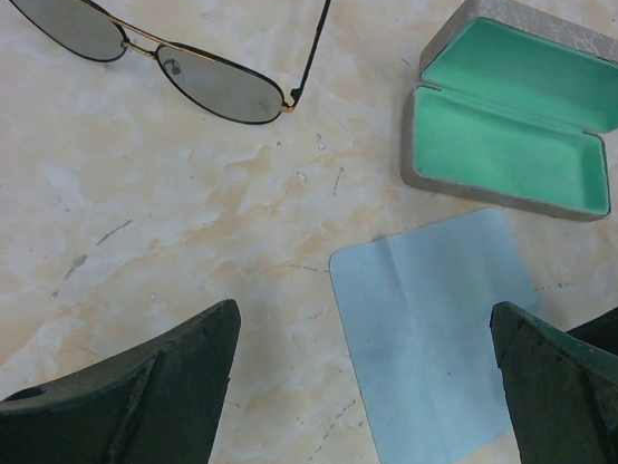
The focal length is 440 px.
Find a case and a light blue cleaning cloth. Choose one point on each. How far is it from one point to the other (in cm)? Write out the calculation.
Case: at (517, 94), depth ~ 28.7 cm
Light blue cleaning cloth: at (417, 292), depth ~ 26.2 cm
Offset in the image plane ~ 14.7 cm
Depth offset = 28.7 - 26.2 = 2.5 cm
Distance = sqrt(offset in the image plane**2 + depth offset**2) = sqrt(14.7**2 + 2.5**2) = 14.9 cm
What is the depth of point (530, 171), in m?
0.311
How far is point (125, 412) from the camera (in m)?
0.081
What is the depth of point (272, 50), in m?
0.261
